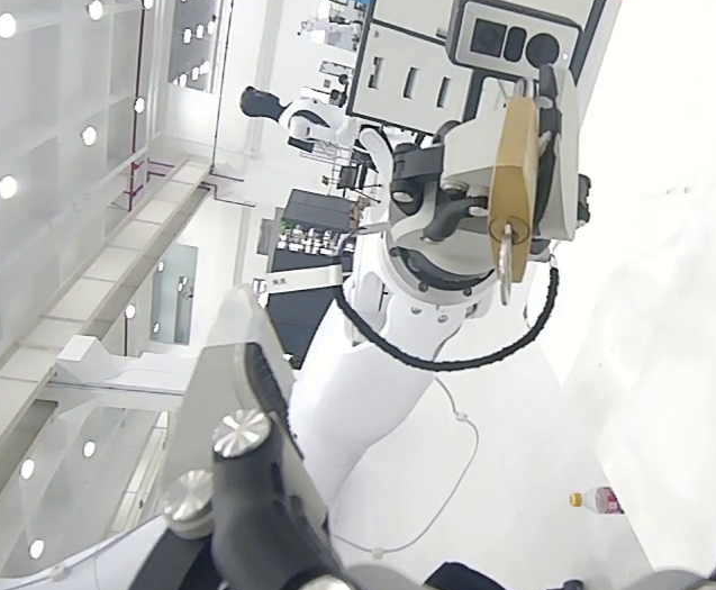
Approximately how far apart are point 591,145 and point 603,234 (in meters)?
0.110

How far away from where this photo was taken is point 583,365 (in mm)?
484

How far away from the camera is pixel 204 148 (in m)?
6.599

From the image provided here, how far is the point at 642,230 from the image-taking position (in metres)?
0.407

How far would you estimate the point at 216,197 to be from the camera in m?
6.268

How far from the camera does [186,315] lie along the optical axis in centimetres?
650.1

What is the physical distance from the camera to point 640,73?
1.433 feet

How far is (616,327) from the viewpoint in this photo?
1.418ft

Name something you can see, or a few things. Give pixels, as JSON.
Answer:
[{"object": "key", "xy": [505, 275]}]

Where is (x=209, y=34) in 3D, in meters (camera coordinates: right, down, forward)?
(-1.565, -2.844, 6.288)

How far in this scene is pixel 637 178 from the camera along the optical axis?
0.423 meters

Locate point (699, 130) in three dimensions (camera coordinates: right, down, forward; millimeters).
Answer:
(252, -121, 343)
